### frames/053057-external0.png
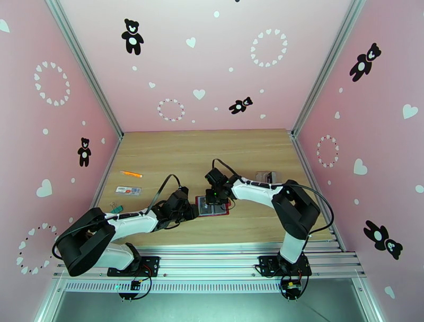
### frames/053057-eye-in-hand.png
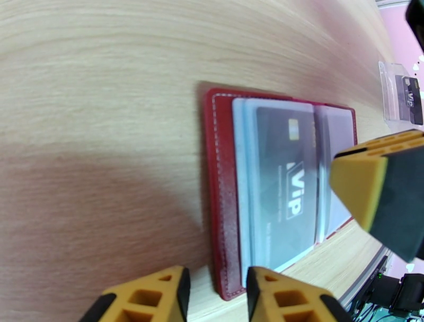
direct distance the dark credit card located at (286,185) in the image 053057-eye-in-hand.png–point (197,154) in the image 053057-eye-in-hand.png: 50 mm
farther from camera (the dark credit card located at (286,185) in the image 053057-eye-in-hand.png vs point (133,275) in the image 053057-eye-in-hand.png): The dark credit card located at (286,185) in the image 053057-eye-in-hand.png
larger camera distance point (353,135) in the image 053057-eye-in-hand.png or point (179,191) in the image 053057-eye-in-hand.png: Point (353,135) in the image 053057-eye-in-hand.png
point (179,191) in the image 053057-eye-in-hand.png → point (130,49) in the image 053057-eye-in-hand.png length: 62 mm
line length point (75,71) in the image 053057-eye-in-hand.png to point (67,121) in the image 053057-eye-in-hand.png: 19 mm
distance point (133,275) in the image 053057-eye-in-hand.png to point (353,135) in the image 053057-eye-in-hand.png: 188 mm
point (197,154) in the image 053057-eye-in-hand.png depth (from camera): 94 mm
